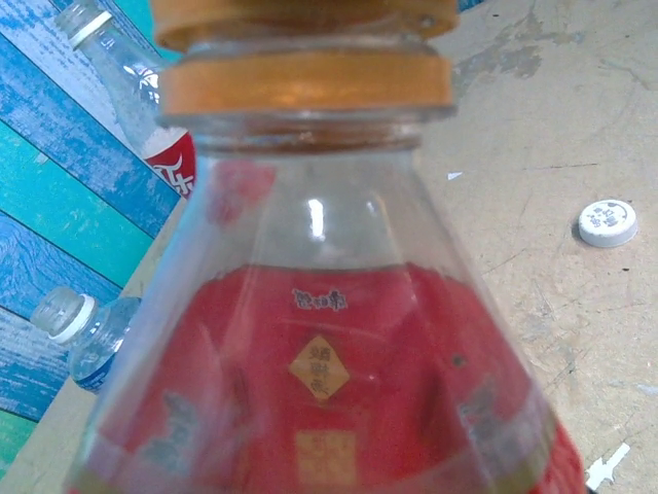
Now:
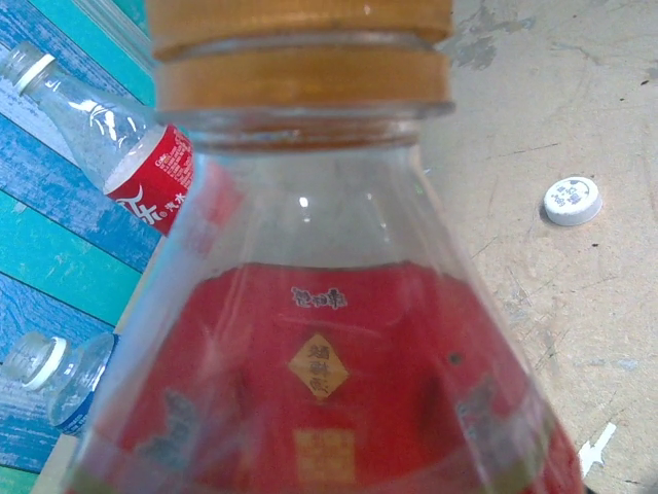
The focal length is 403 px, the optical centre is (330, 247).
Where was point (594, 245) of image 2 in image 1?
[625, 269]
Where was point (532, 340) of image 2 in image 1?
[552, 354]
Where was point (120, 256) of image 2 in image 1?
[134, 219]
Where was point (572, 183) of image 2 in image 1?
[609, 206]
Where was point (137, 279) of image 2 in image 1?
[148, 244]
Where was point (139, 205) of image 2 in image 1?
[176, 173]
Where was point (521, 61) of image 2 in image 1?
[567, 75]
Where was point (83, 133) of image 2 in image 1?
[131, 95]
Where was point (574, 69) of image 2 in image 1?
[621, 90]
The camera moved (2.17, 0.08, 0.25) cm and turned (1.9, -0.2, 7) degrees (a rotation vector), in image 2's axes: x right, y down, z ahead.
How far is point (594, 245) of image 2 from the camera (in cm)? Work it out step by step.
In image 1: (625, 269)
Lens distortion: small
Without the rotation = (625, 269) rotated by (-1.9, 0.2, -7) degrees = (629, 246)
Shift in x = 629 − 594 = 35 px
Pixels from centre = 629 − 330 = 299 px
Depth = (focal length × move right − pixels from centre × move ahead) ÷ shift = (403 × 2.17 − 299 × 0.25) ÷ 35 = (874.51 − 74.75) ÷ 35 = 799.76 ÷ 35 = 22.9 cm
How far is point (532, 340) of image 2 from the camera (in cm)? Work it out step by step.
In image 1: (552, 354)
Lens distortion: small
Without the rotation = (552, 354) rotated by (-1.9, 0.2, -7) degrees = (568, 340)
Shift in x = 568 − 532 = 36 px
Pixels from centre = 568 − 330 = 238 px
Depth = (focal length × move right − pixels from centre × move ahead) ÷ shift = (403 × 2.17 − 238 × 0.25) ÷ 36 = (874.51 − 59.5) ÷ 36 = 815.01 ÷ 36 = 22.6 cm
